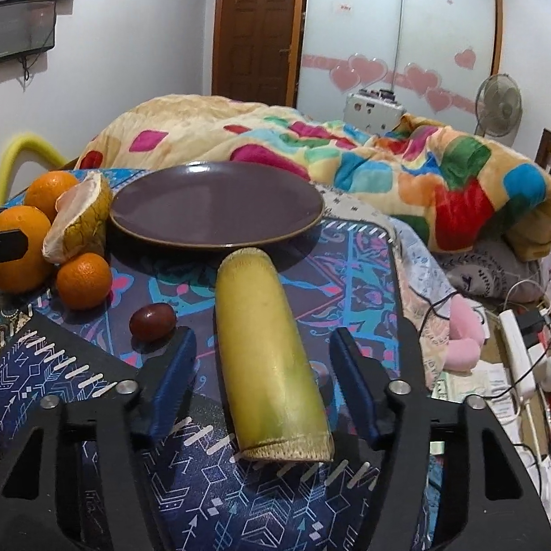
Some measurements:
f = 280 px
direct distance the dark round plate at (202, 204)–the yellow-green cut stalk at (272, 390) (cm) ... 20.2
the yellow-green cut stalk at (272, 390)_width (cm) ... 3.5
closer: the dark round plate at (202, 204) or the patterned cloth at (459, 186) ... dark round plate
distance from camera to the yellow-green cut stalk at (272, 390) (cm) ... 8.8
